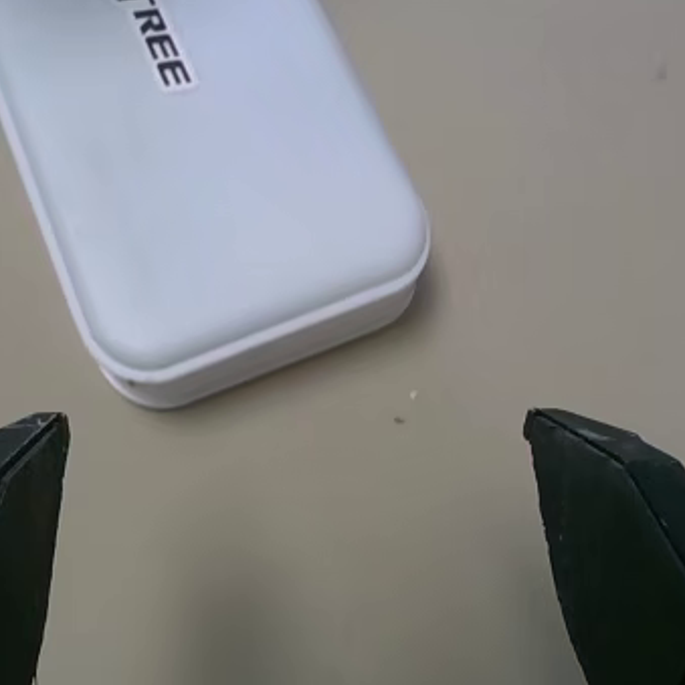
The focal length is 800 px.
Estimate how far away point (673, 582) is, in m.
0.08
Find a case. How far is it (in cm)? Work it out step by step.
Position in the image: (209, 172)
Edge pixels: (21, 171), (341, 53)
Span in the image = √((341 - 21)² + (171 - 53)²) = 341 px
Physical span ≈ 8.8 cm
Distance = focal length · physical span / span in the image = 800 · 8.8 / 341 = 20.6 cm
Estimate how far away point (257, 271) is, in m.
0.19
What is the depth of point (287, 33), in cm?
20.7
